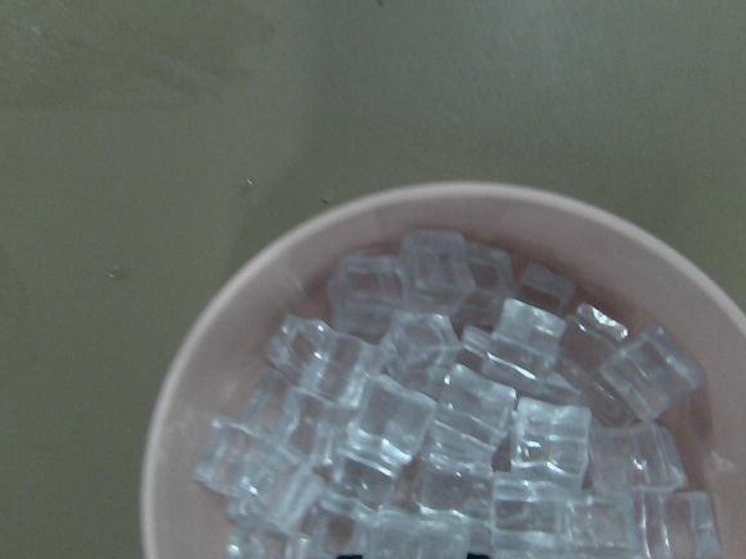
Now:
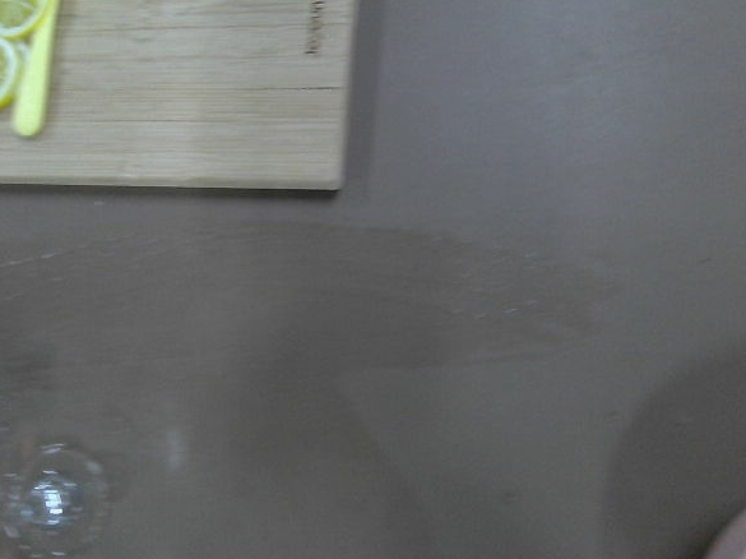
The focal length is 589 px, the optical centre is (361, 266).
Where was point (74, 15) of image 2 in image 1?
out of view
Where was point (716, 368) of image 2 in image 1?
[373, 141]
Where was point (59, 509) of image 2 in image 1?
out of view
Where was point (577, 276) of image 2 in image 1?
[232, 14]
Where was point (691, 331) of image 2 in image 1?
[354, 93]
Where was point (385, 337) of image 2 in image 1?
[1, 73]
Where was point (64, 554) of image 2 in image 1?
out of view
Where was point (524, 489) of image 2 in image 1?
[132, 267]
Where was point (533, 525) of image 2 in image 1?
[136, 309]
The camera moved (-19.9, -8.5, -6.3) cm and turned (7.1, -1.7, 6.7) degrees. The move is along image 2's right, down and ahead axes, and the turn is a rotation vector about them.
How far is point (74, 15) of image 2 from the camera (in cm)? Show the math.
In image 1: out of view, so can't triangulate
Depth ≈ 42.5 cm
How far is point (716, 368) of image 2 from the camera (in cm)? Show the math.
In image 1: (373, 141)
Lens distortion: small
Corrected for the turn = (373, 141) rotated by (-7.1, 1.7, -6.7) degrees = (380, 214)
Parallax in x = 380 - 716 = -336 px
Pixels from centre = 380 - 361 = 19 px
Depth = (focal length * move right - pixels from centre * move ahead) / parallax = (589 * (-19.9) - 19 * (-6.3)) / (-336) = (-11721.1 - (-119.7)) / (-336) = -11601.4 / (-336) = 34.5 cm
